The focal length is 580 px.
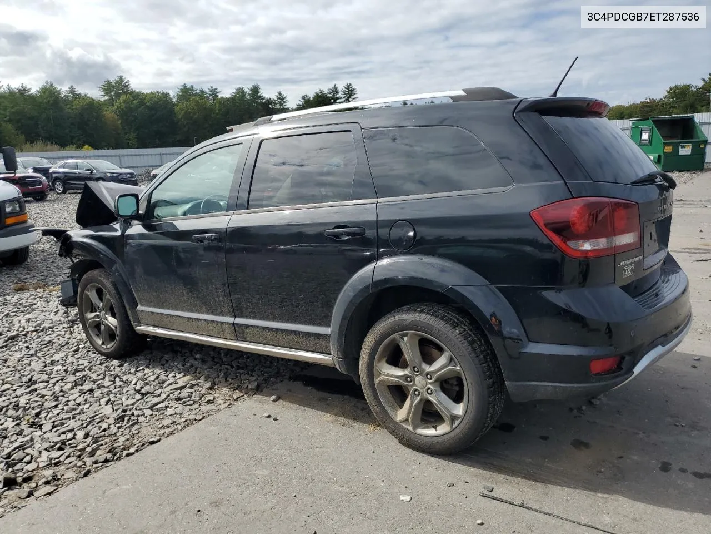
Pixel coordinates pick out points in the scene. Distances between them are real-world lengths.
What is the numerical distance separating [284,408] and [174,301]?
120 cm

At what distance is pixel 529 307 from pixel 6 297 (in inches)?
274

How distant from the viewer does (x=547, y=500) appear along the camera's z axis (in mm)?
2746

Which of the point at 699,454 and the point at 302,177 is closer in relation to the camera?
the point at 699,454

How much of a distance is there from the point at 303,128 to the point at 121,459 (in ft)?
7.49

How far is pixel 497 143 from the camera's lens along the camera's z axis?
296cm

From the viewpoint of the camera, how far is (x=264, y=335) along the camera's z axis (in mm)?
3846

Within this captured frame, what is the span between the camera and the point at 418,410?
3217mm

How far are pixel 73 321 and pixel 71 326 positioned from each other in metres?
0.19

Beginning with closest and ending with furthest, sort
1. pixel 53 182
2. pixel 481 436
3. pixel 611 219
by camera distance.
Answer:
1. pixel 611 219
2. pixel 481 436
3. pixel 53 182

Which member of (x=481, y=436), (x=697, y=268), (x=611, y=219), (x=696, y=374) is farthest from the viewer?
(x=697, y=268)

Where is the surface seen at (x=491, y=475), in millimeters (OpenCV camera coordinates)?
(708, 1083, 2988)

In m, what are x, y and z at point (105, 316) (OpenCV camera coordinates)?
(-2.16, 0.42, 4.96)

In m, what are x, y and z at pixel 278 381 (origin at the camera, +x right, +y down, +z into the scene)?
(-0.58, 0.87, 4.35)

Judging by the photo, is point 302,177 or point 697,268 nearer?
point 302,177

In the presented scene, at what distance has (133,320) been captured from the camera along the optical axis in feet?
15.5

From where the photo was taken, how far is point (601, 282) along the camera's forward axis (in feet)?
8.98

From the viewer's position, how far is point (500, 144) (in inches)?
116

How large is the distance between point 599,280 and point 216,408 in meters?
2.62

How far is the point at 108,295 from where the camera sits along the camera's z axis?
4855mm

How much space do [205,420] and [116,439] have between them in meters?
0.54

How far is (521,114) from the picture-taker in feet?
9.71

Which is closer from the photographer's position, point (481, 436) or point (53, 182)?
point (481, 436)
